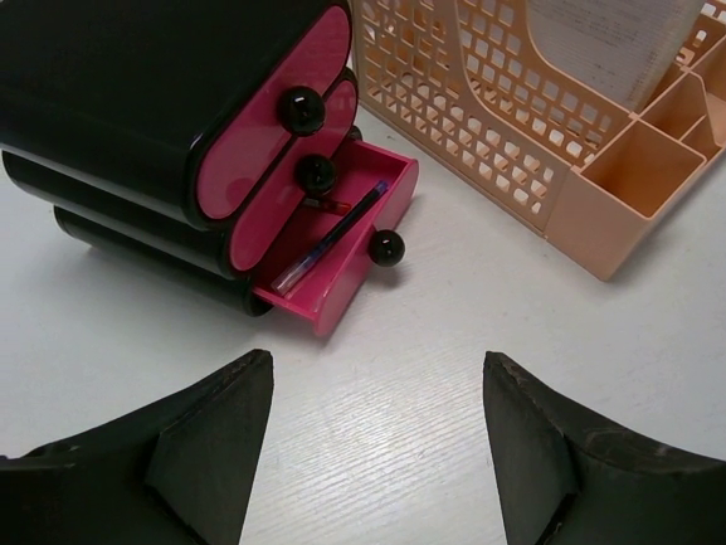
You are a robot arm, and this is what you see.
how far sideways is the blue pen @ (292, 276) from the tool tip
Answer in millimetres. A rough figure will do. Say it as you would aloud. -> seventy-eight millimetres left
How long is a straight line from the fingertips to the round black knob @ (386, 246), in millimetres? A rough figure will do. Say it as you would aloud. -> two hundred fifty-two millimetres
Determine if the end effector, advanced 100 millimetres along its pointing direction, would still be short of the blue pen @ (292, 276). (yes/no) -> yes
